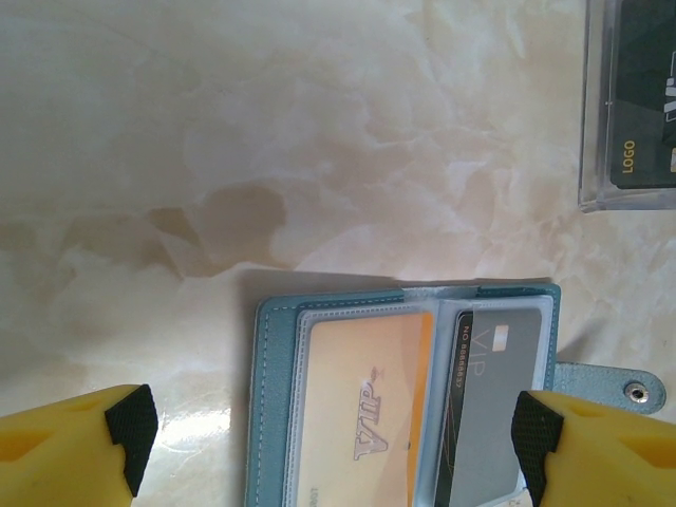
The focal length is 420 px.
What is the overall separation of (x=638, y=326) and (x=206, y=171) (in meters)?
0.276

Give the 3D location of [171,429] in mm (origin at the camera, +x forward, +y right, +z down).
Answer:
(123, -47, 51)

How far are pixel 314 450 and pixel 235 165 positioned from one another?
3.68 inches

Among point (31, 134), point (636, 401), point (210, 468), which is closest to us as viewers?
point (31, 134)

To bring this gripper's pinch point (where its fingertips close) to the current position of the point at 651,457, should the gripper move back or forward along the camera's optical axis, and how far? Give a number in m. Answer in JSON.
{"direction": "back", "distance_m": 0.024}

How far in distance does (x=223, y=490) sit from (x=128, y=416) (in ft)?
0.221

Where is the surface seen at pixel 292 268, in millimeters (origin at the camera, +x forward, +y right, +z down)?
(135, -13, 4)

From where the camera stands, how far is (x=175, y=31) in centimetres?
11.0

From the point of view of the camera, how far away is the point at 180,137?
0.114 m

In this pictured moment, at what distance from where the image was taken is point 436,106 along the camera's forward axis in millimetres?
156

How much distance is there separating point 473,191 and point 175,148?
4.60 inches

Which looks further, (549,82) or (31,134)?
(549,82)

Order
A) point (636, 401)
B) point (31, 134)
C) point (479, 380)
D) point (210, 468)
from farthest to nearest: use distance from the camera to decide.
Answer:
1. point (636, 401)
2. point (479, 380)
3. point (210, 468)
4. point (31, 134)

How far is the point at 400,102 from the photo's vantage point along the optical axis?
0.148 meters

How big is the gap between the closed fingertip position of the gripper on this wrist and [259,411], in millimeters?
42

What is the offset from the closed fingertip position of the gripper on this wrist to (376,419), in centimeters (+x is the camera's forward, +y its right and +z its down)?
(5.3, 1.5, 2.3)

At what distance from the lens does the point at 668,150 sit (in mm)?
181

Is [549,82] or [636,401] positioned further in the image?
[636,401]

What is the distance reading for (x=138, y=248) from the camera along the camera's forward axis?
0.112 metres

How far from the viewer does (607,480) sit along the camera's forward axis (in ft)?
0.208

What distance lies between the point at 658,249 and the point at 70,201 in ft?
1.025

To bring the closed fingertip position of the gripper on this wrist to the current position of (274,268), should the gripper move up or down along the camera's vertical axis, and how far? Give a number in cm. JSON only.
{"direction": "up", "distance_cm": 3.1}

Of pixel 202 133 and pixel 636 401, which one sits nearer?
pixel 202 133

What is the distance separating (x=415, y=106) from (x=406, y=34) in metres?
0.024

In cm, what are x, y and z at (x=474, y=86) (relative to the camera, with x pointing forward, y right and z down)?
(16.4, 5.7, -6.8)

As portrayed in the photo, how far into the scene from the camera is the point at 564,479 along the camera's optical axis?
0.245 feet

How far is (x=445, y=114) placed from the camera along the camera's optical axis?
0.521ft
